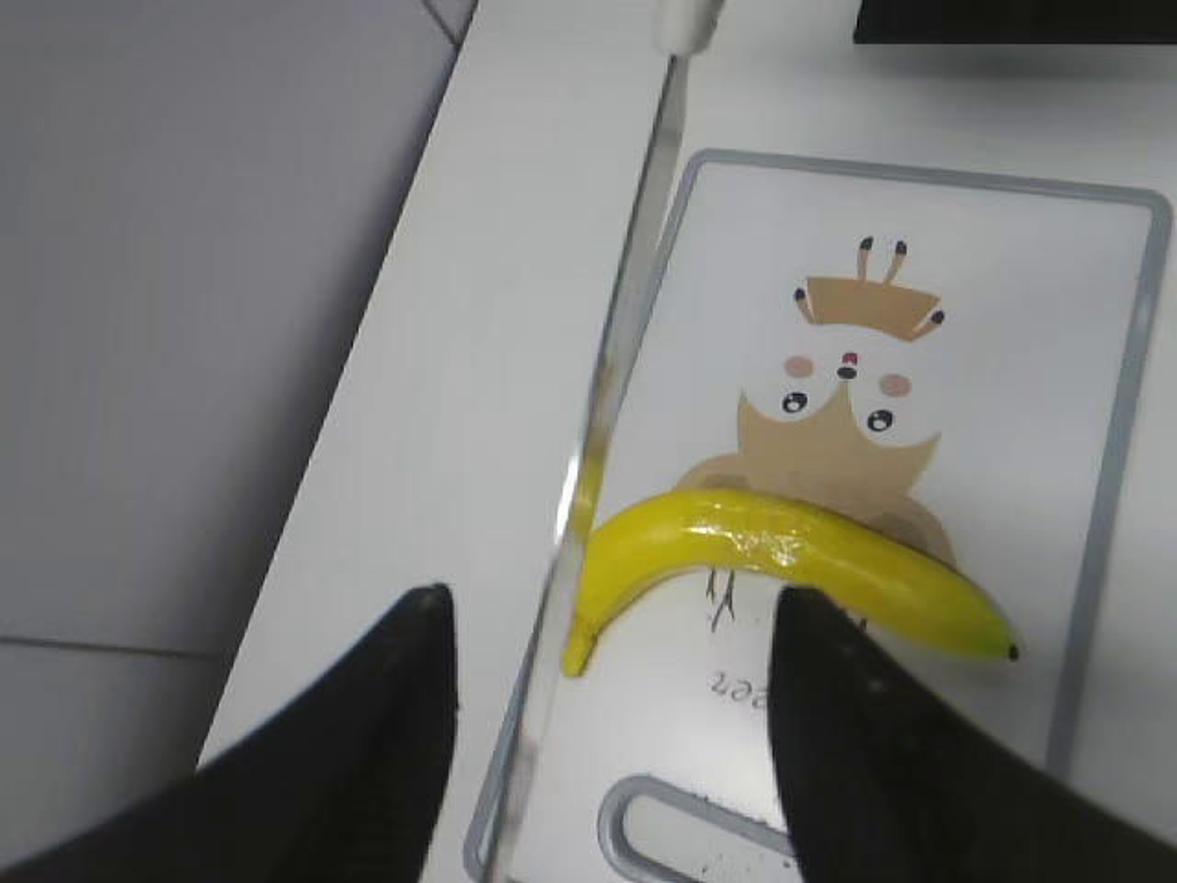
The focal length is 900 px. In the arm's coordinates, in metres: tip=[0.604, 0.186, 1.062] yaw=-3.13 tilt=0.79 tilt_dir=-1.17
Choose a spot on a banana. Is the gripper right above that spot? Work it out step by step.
Banana: pixel (675, 532)
Going straight down, the gripper lands at: (848, 729)
Offset right in the image: about -0.058 m
Offset up in the image: about 0.074 m
Image right, in the arm's axes = (cos(yaw), sin(yaw)) = (cos(-3.13), sin(-3.13)) = (-1.000, -0.012)
Image up, in the arm's axes = (-sin(yaw), cos(yaw)) = (0.012, -1.000)
Move = offset right * image right + offset up * image up = -0.058 * (-1.000, -0.012) + 0.074 * (0.012, -1.000) = (0.059, -0.073) m
Goal = tip + move = (0.604, 0.186) + (0.059, -0.073) = (0.663, 0.113) m
Distance to move = sqrt(0.059^2 + (-0.073)^2) = 0.094 m
Lined up (within 0.02 m)? 0.094 >= 0.02, so no
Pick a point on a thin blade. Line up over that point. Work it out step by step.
Thin blade: pixel (631, 293)
Going straight down, the gripper lands at: (848, 729)
Offset right in the image: about -0.085 m
Offset up in the image: about 0.201 m
Image right, in the arm's axes = (cos(yaw), sin(yaw)) = (cos(-3.13), sin(-3.13)) = (-1.000, -0.012)
Image up, in the arm's axes = (-sin(yaw), cos(yaw)) = (0.012, -1.000)
Move = offset right * image right + offset up * image up = -0.085 * (-1.000, -0.012) + 0.201 * (0.012, -1.000) = (0.087, -0.200) m
Goal = tip + move = (0.604, 0.186) + (0.087, -0.200) = (0.691, -0.014) m
Distance to move = sqrt(0.087^2 + (-0.200)^2) = 0.218 m
Lined up to begin with (within 0.02 m)? 0.218 >= 0.02, so no
